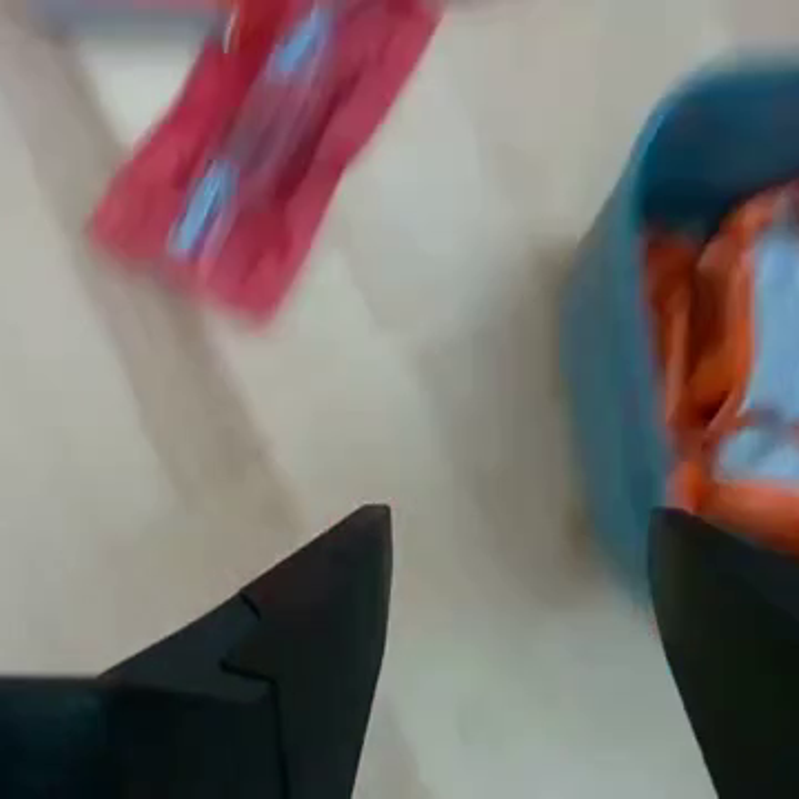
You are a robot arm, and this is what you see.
For this image, determine the depth of the blue-grey bin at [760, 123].
A: 48 cm
B: 34 cm
C: 17 cm
D: 24 cm
C
Work out how far left or right the blue-grey bin is from the claw.
A: right: 6 cm
B: left: 6 cm
A
